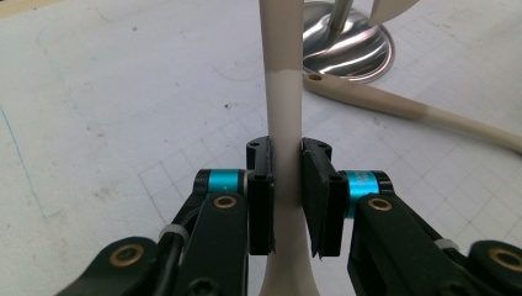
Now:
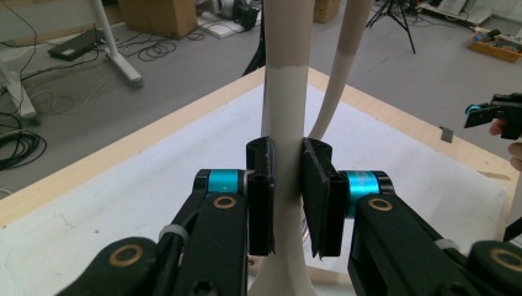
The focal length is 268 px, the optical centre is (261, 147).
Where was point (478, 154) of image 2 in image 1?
out of view
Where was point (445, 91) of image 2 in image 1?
out of view
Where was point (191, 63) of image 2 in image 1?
out of view
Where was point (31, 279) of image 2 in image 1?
[64, 58]
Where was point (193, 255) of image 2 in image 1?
on the gripper
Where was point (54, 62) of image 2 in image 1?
out of view
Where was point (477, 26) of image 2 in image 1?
out of view
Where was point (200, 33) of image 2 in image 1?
out of view
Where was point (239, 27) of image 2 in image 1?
out of view
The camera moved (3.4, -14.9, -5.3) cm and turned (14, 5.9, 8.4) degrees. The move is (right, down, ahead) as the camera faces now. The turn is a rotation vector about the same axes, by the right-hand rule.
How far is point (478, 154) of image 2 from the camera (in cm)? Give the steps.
In image 1: out of view, so can't triangulate
Depth ≈ 52.9 cm
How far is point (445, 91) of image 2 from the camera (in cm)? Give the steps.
In image 1: out of view, so can't triangulate
Depth ≈ 181.7 cm
